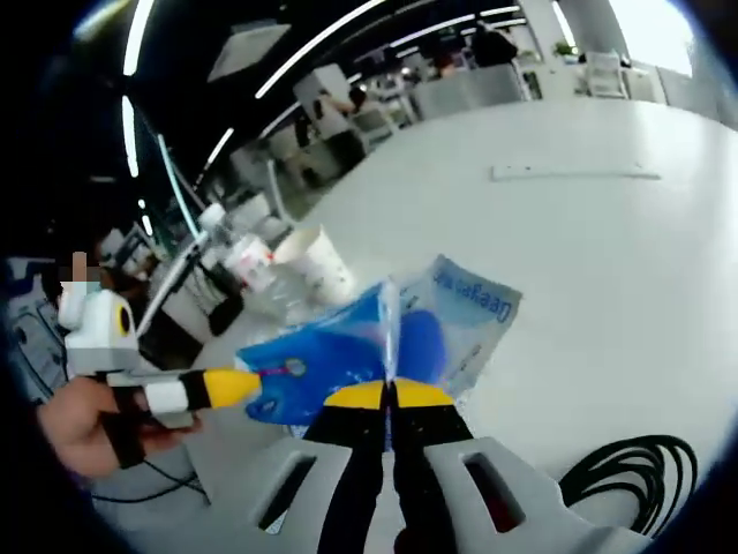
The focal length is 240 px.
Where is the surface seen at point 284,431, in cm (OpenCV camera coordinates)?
(-9.1, 15.2, 18.4)

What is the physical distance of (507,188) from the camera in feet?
0.94

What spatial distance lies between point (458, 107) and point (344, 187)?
1.963ft

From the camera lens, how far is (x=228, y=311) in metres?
0.40

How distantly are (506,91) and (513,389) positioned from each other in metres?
0.98

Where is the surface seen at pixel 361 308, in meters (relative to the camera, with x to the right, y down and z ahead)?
(-0.011, 0.022, 0.142)

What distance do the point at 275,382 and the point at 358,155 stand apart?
3.37m

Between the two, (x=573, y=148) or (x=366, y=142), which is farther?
(x=366, y=142)

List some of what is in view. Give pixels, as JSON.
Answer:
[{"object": "black cable", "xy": [629, 479]}]

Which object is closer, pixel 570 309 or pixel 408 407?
pixel 408 407

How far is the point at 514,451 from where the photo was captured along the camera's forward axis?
0.10 meters

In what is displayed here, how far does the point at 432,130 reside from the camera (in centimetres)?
67.8

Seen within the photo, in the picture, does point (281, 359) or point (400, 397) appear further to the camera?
point (281, 359)

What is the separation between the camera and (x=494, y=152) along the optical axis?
0.38 meters

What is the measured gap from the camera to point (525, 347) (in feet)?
0.48

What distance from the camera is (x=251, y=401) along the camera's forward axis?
147mm

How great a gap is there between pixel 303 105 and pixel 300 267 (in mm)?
4135

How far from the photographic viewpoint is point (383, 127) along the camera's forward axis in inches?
96.07
